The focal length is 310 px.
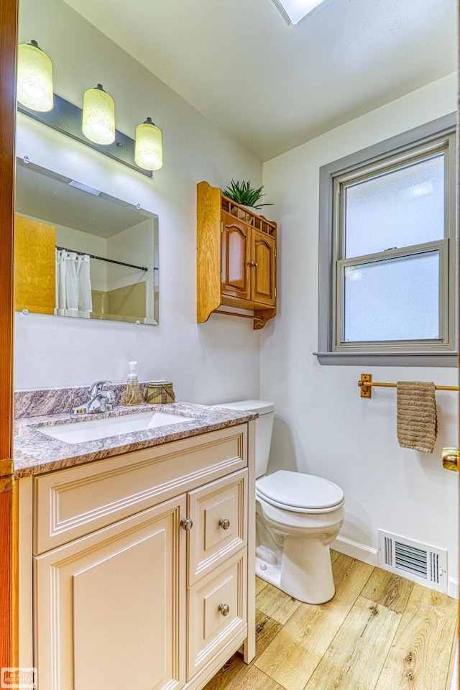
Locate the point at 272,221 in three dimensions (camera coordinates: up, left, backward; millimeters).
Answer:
(861, -294, -2191)

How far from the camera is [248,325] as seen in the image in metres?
2.16

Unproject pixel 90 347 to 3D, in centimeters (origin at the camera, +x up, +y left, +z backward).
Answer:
(-1, 57, -128)

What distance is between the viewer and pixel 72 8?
1233 millimetres

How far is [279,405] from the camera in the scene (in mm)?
2141

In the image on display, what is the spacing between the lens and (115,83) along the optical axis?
1380mm

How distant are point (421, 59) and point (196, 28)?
1.04 meters

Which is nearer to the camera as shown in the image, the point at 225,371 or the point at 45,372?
the point at 45,372

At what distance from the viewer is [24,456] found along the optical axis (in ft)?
2.12

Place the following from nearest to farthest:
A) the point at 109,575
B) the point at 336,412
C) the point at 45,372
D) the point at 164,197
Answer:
the point at 109,575 < the point at 45,372 < the point at 164,197 < the point at 336,412

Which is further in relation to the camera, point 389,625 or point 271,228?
point 271,228

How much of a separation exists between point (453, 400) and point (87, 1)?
230cm

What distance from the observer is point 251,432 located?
1168 millimetres

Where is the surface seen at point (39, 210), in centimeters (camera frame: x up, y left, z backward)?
(50, 71, -117)

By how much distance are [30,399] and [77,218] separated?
0.73 metres

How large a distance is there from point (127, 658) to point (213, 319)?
144 centimetres

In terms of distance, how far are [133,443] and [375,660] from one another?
4.14ft

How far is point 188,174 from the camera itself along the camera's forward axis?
5.64 feet

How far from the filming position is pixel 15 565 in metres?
0.58

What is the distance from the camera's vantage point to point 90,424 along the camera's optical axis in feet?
3.66

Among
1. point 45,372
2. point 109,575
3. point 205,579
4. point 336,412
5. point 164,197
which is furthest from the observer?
point 336,412

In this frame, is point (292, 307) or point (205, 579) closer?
point (205, 579)

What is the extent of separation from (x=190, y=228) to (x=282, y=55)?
872mm
